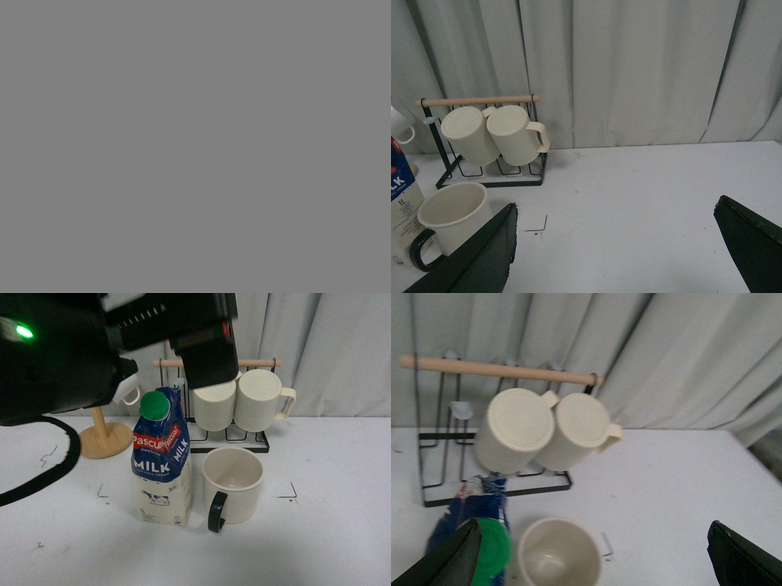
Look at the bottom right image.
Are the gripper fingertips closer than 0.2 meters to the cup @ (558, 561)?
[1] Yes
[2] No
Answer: 2
